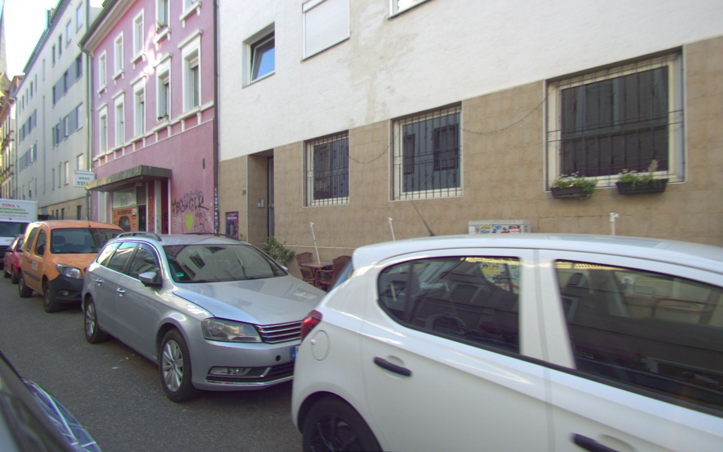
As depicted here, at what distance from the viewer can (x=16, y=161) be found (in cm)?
3958

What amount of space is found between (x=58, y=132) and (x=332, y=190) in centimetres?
2649

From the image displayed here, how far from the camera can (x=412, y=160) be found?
274 inches

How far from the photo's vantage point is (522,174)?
5.23m

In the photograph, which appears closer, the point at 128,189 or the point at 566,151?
the point at 566,151

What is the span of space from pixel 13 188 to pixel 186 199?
42236 mm

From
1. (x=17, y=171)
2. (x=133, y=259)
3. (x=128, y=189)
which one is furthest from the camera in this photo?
(x=17, y=171)

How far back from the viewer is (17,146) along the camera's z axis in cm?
3832

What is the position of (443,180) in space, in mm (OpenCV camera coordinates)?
(1444, -715, 6200)

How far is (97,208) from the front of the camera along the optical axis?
748 inches

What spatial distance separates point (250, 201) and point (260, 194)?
355 mm

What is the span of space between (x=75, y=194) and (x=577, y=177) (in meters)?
26.5

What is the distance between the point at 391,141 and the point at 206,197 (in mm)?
6758

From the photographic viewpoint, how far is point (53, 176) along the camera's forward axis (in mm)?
26835

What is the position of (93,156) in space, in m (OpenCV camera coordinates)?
(-13.75, -3.49, 19.70)

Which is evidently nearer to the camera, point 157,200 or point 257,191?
point 257,191

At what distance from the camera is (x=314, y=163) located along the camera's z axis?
8446 millimetres

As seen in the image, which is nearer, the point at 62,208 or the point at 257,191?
the point at 257,191

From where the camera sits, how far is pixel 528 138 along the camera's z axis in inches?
204

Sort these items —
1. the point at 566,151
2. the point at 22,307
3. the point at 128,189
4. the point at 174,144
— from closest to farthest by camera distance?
1. the point at 566,151
2. the point at 22,307
3. the point at 174,144
4. the point at 128,189

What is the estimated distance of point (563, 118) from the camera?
5003mm

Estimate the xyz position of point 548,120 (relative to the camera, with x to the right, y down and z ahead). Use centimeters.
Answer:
(260, -137, 508)

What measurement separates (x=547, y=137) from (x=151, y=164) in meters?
13.7
